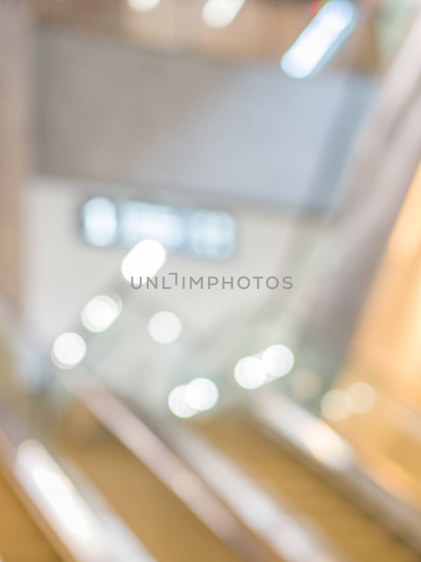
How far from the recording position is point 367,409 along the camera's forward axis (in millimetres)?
2990

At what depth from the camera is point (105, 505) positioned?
2.45m

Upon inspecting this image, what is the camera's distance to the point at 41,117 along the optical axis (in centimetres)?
708

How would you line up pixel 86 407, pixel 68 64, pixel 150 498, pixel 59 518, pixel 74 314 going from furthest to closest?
pixel 74 314
pixel 68 64
pixel 86 407
pixel 150 498
pixel 59 518

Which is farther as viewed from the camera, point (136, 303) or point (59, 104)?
point (59, 104)

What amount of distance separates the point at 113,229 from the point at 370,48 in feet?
12.3

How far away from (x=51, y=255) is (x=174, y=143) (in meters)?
2.08

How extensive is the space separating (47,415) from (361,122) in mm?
5297

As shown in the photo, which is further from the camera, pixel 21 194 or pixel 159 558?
pixel 21 194

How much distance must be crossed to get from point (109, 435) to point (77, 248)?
505 cm

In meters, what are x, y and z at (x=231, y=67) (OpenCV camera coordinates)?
(0.24, -2.44, 7.14)

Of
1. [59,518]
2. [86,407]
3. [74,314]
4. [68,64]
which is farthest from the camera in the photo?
[74,314]

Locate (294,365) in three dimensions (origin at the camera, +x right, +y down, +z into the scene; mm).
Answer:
(492, 496, 3643)

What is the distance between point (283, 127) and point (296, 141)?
0.23m

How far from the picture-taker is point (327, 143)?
7367 millimetres

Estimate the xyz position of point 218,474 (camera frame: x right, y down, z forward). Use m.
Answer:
(0.04, 0.92, 2.98)

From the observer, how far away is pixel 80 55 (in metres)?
6.93

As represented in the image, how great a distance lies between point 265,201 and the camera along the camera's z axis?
7.63 m

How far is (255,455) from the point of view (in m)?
3.17

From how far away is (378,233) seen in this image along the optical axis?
4.27 meters

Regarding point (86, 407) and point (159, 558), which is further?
point (86, 407)

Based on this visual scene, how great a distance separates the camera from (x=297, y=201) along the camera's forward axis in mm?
7645

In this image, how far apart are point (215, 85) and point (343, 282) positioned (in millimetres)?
3681
